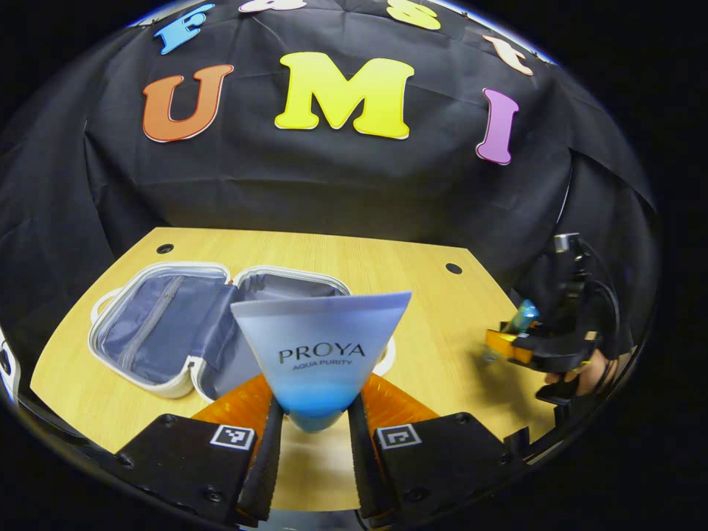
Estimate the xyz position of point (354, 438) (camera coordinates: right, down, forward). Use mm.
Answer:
(4, 80, 71)

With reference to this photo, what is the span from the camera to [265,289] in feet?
1.377

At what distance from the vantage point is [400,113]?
477 mm

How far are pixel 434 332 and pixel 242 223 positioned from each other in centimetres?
58.6

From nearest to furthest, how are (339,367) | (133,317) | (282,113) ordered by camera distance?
(339,367), (133,317), (282,113)

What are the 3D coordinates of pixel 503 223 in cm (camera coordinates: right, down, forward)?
(53.9, -16.9, 69.8)

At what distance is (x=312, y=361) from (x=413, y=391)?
12.26 inches

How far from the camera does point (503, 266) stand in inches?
32.31

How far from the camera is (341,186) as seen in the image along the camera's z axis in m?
0.585

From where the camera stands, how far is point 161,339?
9.02 inches

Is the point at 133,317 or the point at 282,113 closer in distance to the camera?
the point at 133,317

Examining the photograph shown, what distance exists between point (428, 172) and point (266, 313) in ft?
2.135

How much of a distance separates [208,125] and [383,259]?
62.8 cm

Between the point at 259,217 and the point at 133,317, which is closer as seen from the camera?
the point at 133,317

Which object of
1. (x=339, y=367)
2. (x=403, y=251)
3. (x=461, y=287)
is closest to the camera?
(x=339, y=367)

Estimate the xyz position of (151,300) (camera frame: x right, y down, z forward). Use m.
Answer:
(-0.332, 0.067, 0.275)

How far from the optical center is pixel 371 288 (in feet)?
1.663

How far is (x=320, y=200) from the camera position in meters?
0.603

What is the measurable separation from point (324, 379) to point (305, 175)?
0.578 m

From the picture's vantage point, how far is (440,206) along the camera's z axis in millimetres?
654

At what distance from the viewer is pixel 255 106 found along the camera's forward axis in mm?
414

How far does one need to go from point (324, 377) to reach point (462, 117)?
2.417ft

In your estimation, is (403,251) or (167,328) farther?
(403,251)
